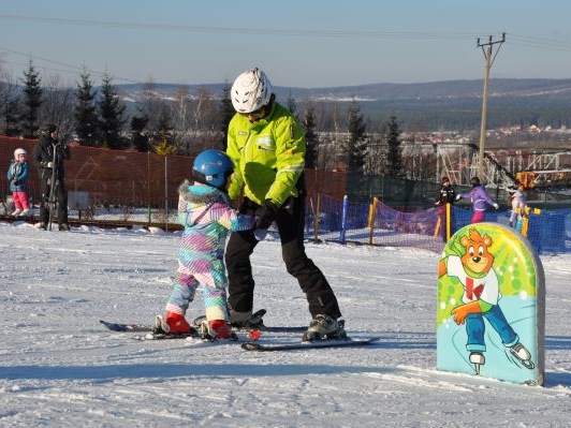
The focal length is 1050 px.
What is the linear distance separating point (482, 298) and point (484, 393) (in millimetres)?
581

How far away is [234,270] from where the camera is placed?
7361 mm

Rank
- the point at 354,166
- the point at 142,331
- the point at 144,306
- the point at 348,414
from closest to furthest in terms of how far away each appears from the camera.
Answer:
the point at 348,414
the point at 142,331
the point at 144,306
the point at 354,166

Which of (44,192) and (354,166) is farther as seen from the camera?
(354,166)

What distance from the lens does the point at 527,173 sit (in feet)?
254

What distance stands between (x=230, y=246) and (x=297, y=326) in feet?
4.58

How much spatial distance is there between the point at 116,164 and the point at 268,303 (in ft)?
63.7

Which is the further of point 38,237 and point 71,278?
point 38,237

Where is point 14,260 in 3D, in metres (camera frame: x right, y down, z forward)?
(-3.28, 0.56, 12.82)

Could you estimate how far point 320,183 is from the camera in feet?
123

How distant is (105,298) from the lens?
388 inches

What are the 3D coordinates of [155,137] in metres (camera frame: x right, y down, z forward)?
(-8.57, -5.01, 69.32)

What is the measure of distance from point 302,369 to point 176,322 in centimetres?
128

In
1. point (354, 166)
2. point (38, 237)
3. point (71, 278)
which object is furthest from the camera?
point (354, 166)

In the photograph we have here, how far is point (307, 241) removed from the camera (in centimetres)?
2453

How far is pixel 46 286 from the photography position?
10.3m

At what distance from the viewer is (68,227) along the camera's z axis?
20.0 m

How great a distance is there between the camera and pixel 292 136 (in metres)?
6.88

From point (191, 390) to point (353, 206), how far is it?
2636 cm

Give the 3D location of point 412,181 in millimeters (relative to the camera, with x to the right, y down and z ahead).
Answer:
(5260, -1332, 43397)

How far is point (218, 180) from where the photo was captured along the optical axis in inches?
264

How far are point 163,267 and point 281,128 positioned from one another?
698 centimetres
